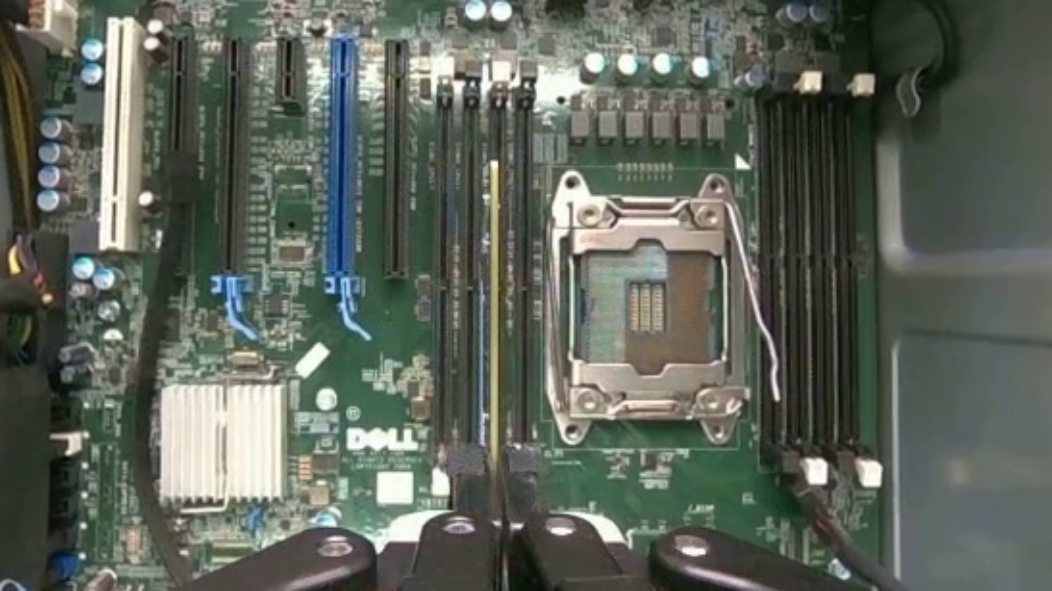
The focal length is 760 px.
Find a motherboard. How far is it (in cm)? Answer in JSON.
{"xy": [435, 193], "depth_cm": 28.8}
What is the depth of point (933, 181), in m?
0.267
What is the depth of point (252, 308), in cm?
28.6
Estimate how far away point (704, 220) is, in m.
0.287
